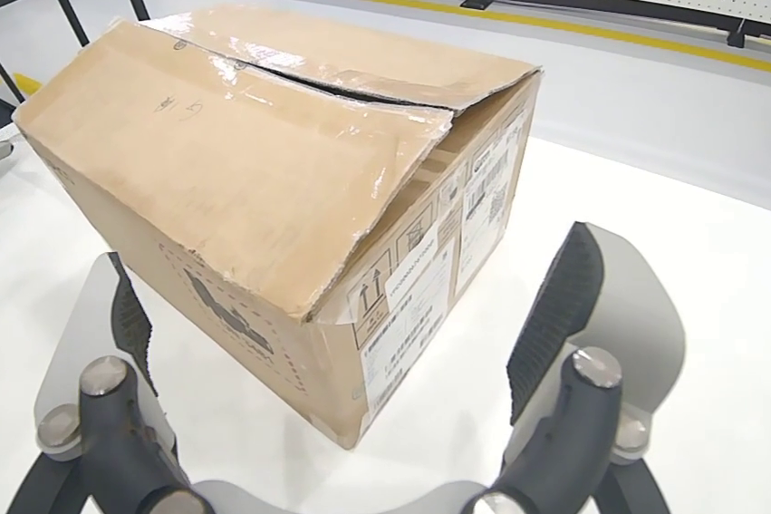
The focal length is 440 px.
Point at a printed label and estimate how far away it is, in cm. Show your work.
Location: (413, 319)
Endpoints: (366, 388), (450, 264)
Apparent span = sqrt((450 - 366)^2 + (388 - 264)^2) = 150 px
True span: about 9.5 cm
Depth = focal length * true span / apparent span = 440 * 9.5 / 150 = 27.9 cm
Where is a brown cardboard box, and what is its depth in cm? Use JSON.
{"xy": [309, 183], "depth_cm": 20.7}
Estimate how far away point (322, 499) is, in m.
0.277
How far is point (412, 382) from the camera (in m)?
0.322
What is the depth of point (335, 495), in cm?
27.8
